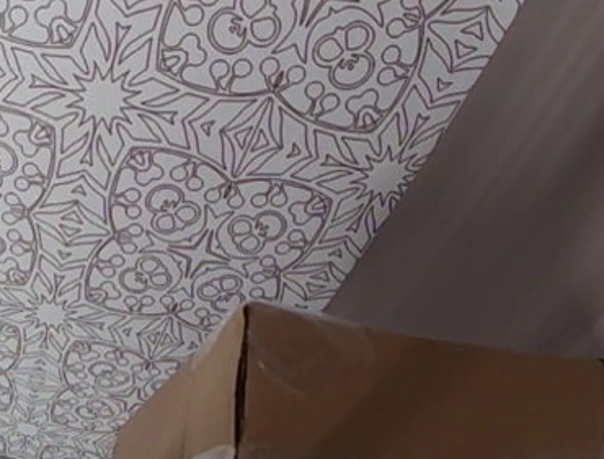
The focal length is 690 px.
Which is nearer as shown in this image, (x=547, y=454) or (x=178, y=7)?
(x=547, y=454)

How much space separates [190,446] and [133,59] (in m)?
0.27

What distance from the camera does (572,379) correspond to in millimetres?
248

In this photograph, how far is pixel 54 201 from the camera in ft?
1.61

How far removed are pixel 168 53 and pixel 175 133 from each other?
6.3 cm

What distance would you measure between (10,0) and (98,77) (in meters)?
0.08

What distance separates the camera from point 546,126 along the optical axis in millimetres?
335

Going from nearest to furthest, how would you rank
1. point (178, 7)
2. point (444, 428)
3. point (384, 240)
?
point (444, 428) → point (178, 7) → point (384, 240)

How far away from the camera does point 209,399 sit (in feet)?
0.70

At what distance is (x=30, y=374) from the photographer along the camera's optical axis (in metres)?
0.66

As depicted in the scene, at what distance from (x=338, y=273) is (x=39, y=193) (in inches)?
9.74

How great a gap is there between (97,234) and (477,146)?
29.5 cm

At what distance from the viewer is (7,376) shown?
0.66m

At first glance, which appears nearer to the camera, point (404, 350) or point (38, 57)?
point (404, 350)

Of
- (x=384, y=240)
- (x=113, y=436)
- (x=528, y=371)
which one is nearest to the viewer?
(x=528, y=371)

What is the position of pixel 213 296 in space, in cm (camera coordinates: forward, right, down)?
(57.7, -7.5, 5.7)

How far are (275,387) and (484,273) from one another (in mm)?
196

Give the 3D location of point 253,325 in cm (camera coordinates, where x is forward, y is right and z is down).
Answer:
(21.0, -1.5, 3.0)

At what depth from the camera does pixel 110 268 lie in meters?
0.55

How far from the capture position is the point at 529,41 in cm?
36.1

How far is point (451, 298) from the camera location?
391 millimetres

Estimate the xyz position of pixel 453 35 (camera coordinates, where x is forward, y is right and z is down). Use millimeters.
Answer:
(412, 97, -121)

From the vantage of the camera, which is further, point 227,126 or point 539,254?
point 227,126
